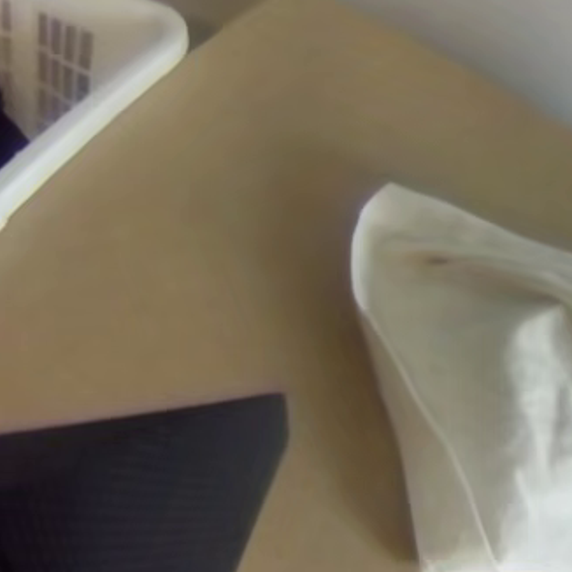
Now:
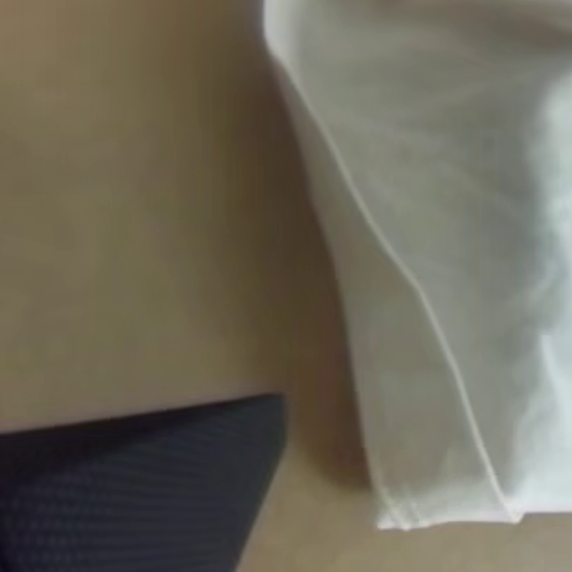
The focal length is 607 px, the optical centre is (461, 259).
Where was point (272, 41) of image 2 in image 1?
[356, 295]
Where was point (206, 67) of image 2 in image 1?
[314, 306]
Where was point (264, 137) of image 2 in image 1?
[352, 352]
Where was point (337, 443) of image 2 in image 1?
[394, 530]
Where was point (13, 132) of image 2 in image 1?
[195, 334]
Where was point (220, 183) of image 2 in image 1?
[326, 378]
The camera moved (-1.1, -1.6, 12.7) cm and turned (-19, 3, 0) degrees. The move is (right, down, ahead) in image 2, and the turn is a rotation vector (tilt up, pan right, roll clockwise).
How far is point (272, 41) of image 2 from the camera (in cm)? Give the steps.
Match in image 1: (356, 295)
Lens distortion: too large to triangulate
Depth ≈ 18.5 cm
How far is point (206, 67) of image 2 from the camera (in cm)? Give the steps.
Match in image 1: (314, 306)
Lens distortion: too large to triangulate
Depth ≈ 18.3 cm
